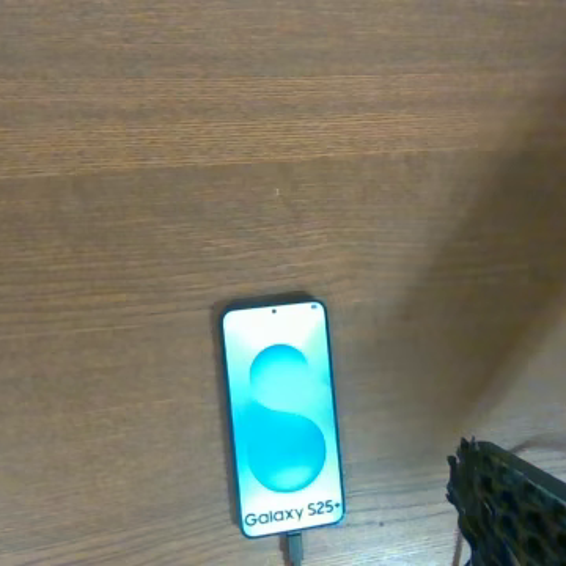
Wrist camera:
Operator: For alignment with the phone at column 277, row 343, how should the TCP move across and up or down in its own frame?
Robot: It's 3.5 cm to the right and 12.0 cm down in the gripper's frame.
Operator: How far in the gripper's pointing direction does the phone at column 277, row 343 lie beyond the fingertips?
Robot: 22.8 cm from the fingertips.
